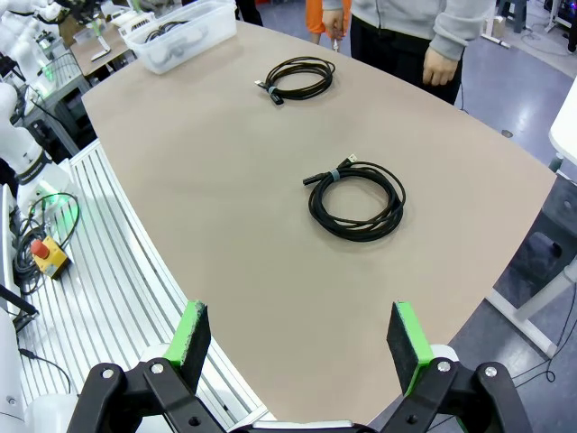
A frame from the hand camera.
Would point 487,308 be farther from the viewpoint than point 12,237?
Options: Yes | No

Yes

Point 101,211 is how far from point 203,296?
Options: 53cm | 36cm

53cm

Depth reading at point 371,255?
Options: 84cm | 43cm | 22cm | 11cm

43cm

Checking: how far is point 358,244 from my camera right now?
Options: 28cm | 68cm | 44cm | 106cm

44cm

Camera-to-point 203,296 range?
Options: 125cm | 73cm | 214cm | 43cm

43cm

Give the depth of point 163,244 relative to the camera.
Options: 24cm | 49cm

49cm

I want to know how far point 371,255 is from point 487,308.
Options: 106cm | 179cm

106cm

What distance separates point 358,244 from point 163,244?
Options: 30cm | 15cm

30cm

